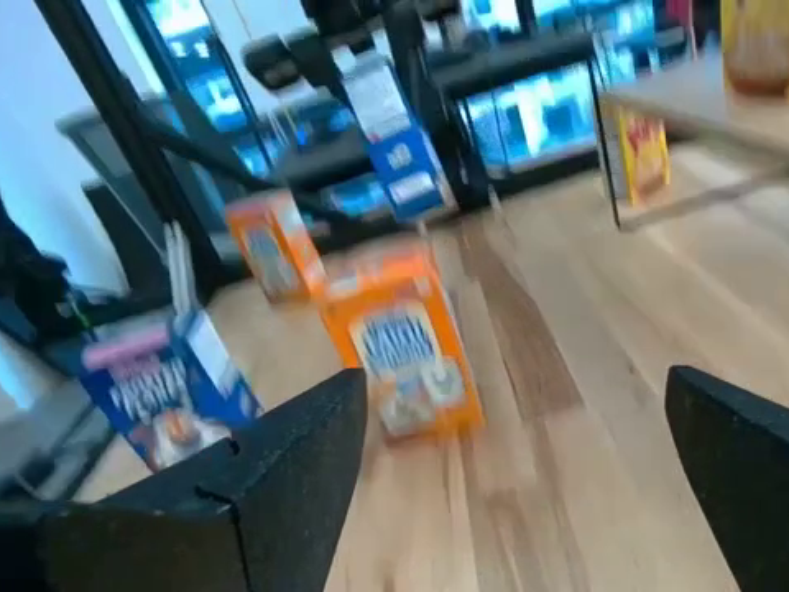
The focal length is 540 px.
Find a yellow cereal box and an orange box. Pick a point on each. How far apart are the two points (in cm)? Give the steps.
Yellow cereal box: at (643, 132), depth ≈ 59.6 cm
Orange box: at (267, 224), depth ≈ 59.9 cm
Difference in the image plane ≈ 43.5 cm
Depth difference = 59.9 - 59.6 = 0.3 cm
Straight-line distance = √(difference in the image plane² + depth difference²) = √(43.5² + 0.3²) = 43.5 cm
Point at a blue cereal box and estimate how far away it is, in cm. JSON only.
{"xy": [163, 383], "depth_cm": 34.3}
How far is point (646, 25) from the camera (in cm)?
231.6
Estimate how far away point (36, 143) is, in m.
2.800
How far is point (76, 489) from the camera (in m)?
0.433
